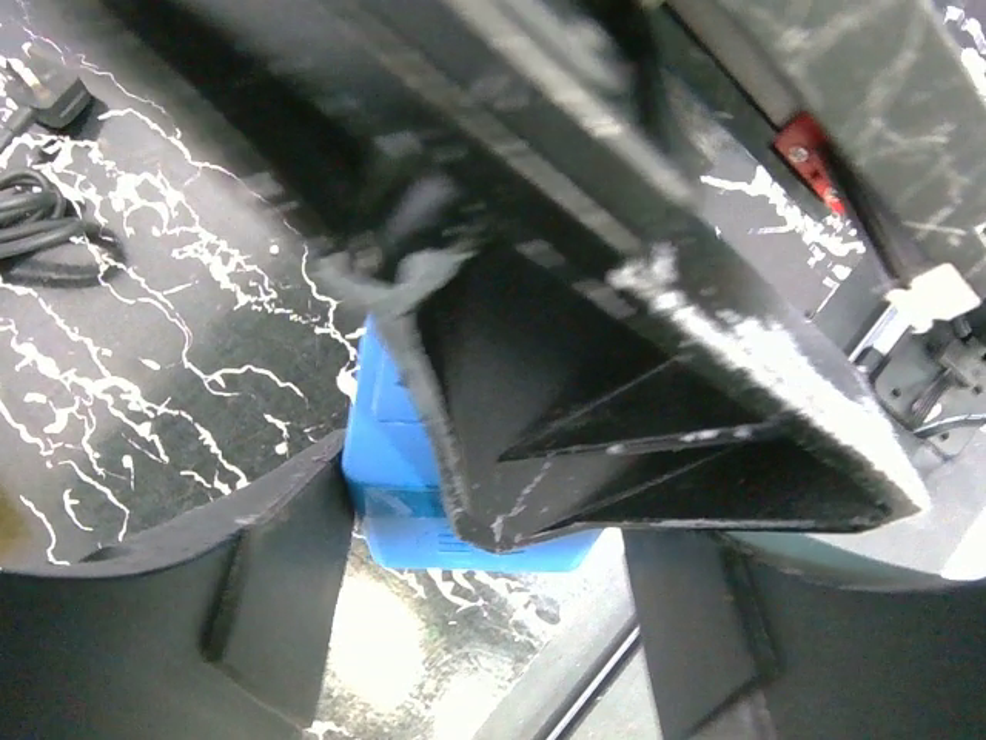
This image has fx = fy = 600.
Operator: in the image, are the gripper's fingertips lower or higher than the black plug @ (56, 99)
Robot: lower
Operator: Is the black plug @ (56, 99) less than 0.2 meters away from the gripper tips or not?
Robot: no
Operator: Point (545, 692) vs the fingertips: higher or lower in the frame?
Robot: lower
